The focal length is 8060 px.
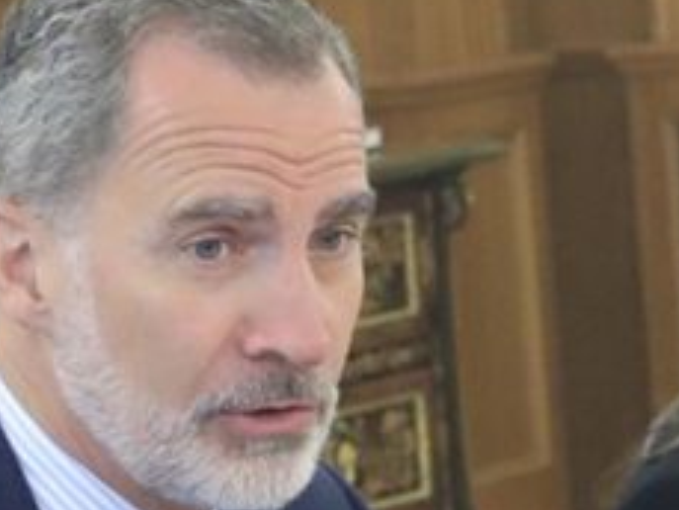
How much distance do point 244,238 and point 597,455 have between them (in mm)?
9423

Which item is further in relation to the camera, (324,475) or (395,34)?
(395,34)

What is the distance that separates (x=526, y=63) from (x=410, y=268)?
8.40ft

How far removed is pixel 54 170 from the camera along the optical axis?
12.9ft

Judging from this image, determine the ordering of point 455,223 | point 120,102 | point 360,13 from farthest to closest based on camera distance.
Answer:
point 360,13 → point 455,223 → point 120,102

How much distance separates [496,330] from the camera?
511 inches

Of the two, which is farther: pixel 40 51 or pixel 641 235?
pixel 641 235

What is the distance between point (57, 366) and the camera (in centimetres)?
399

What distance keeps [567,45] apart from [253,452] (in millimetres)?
9327

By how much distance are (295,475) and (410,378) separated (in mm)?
6537

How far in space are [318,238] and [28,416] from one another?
0.73 feet

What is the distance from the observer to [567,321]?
1328 centimetres

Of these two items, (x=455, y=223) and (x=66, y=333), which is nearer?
(x=66, y=333)

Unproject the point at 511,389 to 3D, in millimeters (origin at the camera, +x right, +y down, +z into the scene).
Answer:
(278, 218, 13043)

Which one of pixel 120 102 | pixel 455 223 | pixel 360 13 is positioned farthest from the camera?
pixel 360 13

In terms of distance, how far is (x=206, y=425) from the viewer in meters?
3.89

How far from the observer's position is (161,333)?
3.89 metres

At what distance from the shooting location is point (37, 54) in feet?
12.9

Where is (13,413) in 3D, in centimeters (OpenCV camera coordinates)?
(-16, 8, 407)

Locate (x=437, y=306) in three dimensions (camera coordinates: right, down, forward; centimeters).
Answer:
(13, 7, 1056)

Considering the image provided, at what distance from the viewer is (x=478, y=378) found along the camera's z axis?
42.4 feet

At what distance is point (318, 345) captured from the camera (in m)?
3.86

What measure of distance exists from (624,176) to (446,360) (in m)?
2.57
